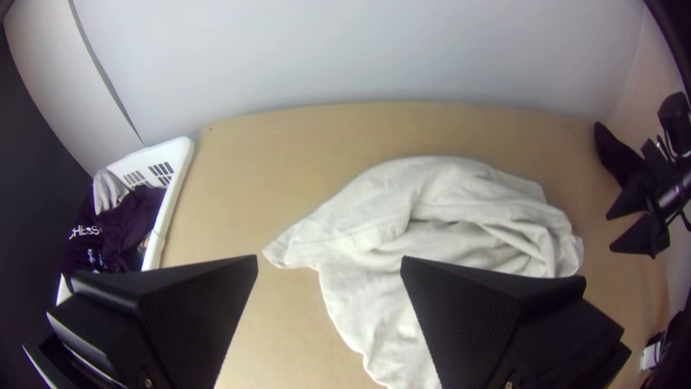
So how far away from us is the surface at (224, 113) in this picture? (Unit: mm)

About 604 mm

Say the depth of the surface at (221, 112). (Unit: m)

About 0.599 m

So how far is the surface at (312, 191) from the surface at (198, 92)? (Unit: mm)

About 457 mm

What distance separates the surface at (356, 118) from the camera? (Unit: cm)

About 43.6 cm

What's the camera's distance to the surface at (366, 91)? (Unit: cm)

About 55.1 cm

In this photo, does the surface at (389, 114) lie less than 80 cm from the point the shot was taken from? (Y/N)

Y

